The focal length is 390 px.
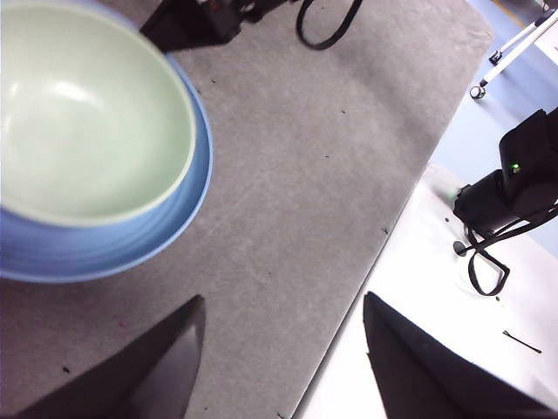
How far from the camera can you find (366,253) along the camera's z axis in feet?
1.349

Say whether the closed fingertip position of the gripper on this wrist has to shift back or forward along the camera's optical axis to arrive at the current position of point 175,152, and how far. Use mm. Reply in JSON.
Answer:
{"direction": "forward", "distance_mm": 169}

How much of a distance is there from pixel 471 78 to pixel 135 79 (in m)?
0.576

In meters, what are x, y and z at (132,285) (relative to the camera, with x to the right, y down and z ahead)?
(-0.116, 0.057, 0.303)

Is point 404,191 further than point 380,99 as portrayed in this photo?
No

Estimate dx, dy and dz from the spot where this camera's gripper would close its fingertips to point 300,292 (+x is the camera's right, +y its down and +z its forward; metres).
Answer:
(0.013, 0.046, 0.237)

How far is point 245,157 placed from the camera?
15.68 inches

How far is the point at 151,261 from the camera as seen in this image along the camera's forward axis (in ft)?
1.036

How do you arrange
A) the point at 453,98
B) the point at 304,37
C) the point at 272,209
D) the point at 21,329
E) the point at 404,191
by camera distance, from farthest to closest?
the point at 453,98
the point at 304,37
the point at 404,191
the point at 272,209
the point at 21,329

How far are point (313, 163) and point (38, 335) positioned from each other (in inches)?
11.47

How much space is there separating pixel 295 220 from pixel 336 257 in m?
0.055

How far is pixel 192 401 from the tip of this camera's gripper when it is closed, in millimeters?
207

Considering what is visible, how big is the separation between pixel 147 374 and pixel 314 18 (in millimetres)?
559

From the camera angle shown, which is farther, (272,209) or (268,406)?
(272,209)

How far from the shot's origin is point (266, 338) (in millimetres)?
329

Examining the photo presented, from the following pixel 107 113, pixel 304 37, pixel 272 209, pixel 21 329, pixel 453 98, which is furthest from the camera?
pixel 453 98

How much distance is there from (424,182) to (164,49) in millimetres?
339

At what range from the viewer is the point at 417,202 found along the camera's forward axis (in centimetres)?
47.8

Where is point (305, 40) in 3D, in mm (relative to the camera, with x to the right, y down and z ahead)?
(26, -222, 521)

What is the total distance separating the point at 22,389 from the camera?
24.9cm

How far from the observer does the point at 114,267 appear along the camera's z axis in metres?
0.259

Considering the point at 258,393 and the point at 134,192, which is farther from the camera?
the point at 258,393

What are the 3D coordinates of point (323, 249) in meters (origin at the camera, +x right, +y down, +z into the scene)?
(0.037, 0.039, 0.391)

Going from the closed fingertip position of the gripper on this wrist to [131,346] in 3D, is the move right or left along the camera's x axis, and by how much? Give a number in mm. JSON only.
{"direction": "left", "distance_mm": 36}

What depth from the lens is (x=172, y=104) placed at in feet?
0.969

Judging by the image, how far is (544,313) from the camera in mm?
489

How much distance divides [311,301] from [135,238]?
6.49 inches
